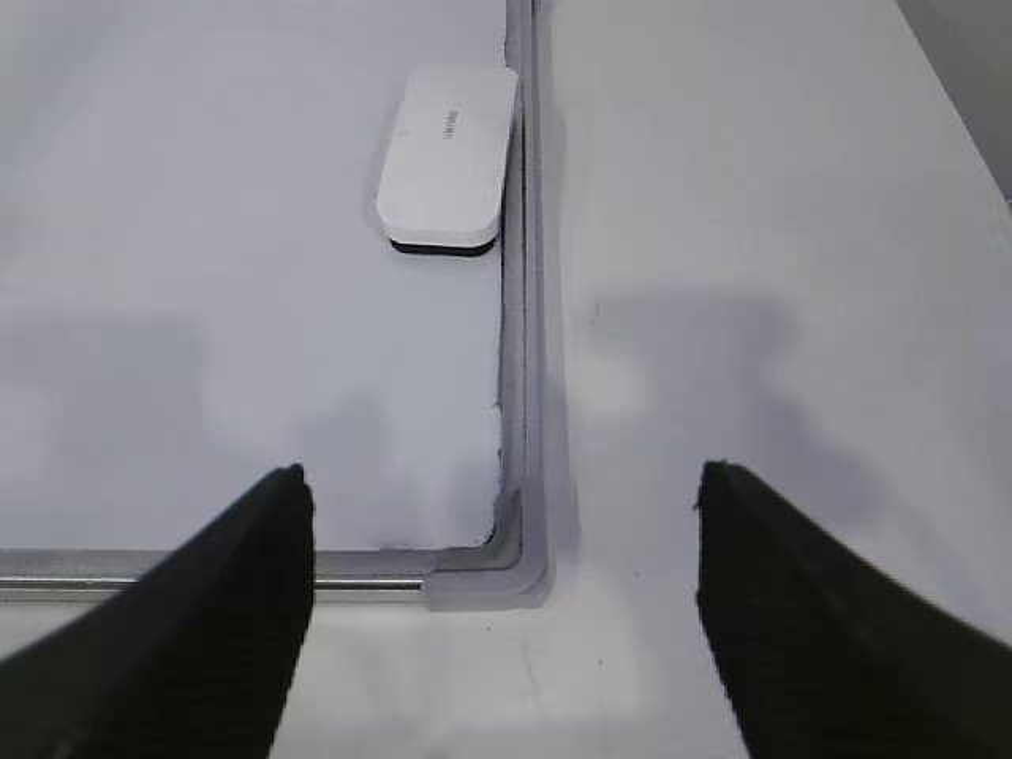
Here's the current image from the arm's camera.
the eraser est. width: 6 cm.
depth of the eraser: 40 cm.
